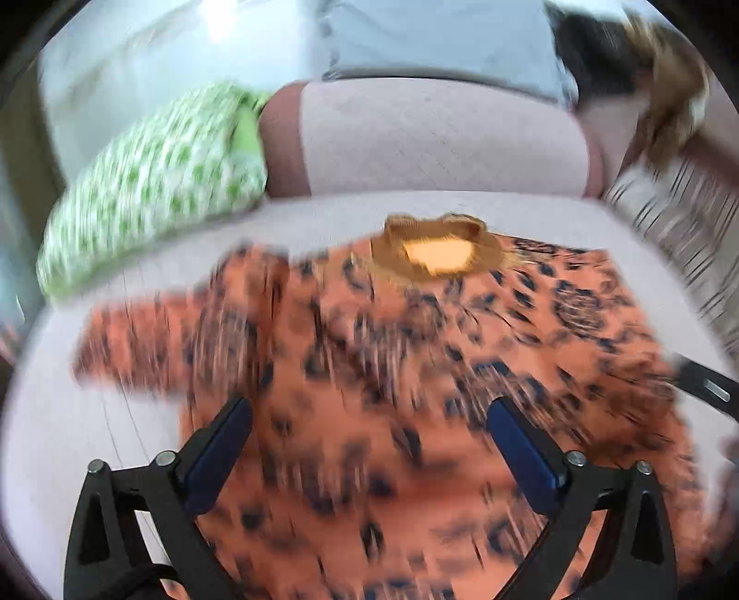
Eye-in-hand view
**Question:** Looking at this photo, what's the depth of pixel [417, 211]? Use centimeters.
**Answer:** Approximately 37.4 centimeters.

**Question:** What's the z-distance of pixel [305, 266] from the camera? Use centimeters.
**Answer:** I'd estimate 27.5 centimeters.

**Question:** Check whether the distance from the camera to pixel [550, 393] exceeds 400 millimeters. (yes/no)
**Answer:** No

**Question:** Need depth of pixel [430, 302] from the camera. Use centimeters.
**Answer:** Looks like 24.4 centimeters.

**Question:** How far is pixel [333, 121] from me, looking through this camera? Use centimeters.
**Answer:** 43.2 centimeters, roughly.

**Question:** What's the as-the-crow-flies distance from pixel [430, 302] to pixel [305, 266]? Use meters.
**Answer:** About 0.126 meters.

